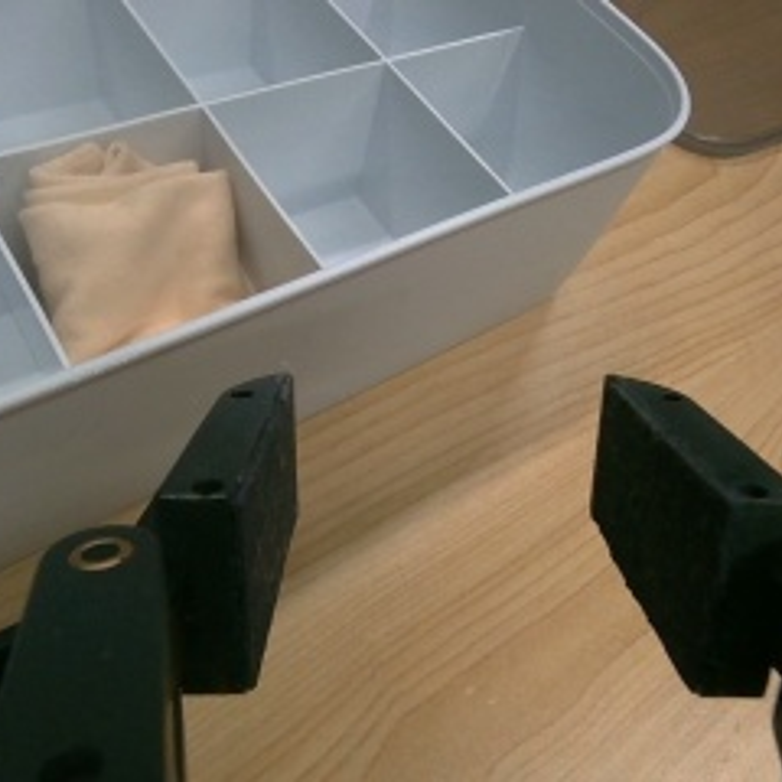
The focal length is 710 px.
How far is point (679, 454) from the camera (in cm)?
7.9
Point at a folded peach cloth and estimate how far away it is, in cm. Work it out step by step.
Location: (131, 246)
Edges: (36, 272), (234, 196)
Apparent size = sqrt((234 - 36)^2 + (272 - 196)^2) = 212 px
Actual size: about 5.3 cm
Depth = focal length * actual size / apparent size = 710 * 5.3 / 212 = 17.8 cm
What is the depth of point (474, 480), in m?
0.212
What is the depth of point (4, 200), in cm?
17.4
